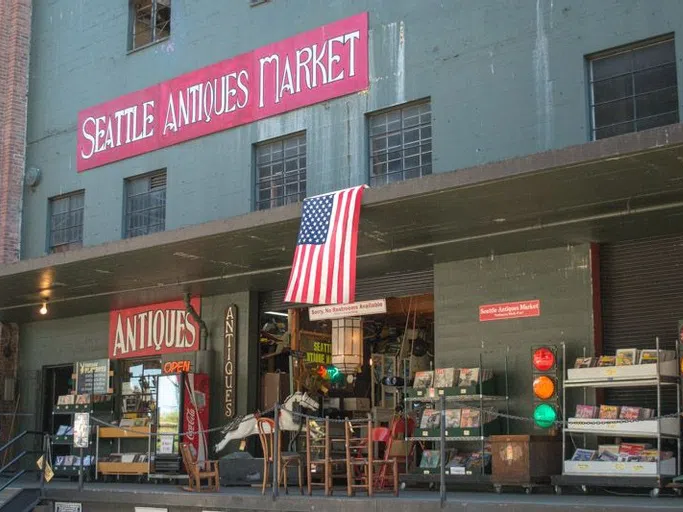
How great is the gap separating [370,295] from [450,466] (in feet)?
12.1

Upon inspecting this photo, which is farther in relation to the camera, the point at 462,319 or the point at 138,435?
the point at 138,435

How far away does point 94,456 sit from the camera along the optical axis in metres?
19.6

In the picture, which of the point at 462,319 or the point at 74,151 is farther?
the point at 74,151

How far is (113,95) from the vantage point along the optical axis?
19.9 m

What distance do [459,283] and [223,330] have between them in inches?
194

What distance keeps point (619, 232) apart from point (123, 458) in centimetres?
975

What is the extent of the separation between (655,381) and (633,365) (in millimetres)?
339

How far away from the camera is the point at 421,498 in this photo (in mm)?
12662

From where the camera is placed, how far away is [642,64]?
13615mm

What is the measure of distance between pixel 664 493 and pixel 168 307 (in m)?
10.2

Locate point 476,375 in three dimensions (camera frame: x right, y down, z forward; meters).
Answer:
(1.91, 1.69, 14.78)

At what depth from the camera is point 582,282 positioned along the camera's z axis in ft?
47.4

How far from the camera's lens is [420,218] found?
13568 mm

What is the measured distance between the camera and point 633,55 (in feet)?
44.9

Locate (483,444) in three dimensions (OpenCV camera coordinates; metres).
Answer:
(1.96, 2.61, 14.45)

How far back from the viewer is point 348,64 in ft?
53.4

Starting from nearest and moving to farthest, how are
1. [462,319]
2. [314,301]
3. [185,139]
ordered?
[314,301] → [462,319] → [185,139]

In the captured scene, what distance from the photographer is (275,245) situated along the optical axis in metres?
15.3

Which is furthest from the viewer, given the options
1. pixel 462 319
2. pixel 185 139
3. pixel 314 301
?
pixel 185 139

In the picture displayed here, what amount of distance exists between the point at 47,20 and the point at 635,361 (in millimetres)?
14555

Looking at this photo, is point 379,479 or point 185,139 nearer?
point 379,479

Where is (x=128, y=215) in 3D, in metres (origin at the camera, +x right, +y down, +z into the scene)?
(-4.02, -0.76, 19.67)
